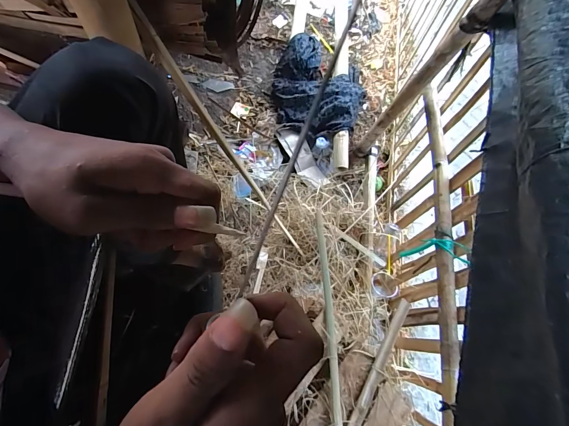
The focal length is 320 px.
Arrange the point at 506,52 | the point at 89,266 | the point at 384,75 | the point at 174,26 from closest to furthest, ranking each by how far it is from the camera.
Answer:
1. the point at 89,266
2. the point at 174,26
3. the point at 506,52
4. the point at 384,75

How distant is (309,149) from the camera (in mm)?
1316

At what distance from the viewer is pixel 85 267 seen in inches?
19.07

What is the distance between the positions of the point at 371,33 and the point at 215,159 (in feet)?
3.60

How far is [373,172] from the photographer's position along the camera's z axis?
1.28 m

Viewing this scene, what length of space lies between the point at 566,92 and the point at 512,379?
14.81 inches

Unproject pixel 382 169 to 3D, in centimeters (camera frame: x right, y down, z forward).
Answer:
(42.5, -19.7, 144.7)

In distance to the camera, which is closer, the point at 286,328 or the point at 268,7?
the point at 286,328

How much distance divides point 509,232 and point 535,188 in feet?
0.51

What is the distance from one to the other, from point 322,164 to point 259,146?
0.926 ft

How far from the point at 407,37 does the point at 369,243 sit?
110.5 centimetres

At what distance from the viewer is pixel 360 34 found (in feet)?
5.32

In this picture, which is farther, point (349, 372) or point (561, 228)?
point (349, 372)

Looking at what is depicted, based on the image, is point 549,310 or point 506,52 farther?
point 506,52

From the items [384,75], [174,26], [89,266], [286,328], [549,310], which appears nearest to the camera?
[286,328]

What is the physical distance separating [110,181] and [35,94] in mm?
157

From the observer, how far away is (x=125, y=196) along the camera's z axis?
16.1 cm

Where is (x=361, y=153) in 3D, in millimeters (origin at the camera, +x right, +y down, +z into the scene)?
(303, -245, 1314)

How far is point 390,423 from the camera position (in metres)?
0.78

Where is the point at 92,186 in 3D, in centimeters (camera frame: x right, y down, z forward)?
(-9.8, -1.4, 15.3)

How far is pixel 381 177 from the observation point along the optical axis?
1432 mm

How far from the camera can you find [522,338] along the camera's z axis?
1.514 feet

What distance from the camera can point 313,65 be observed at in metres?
1.33
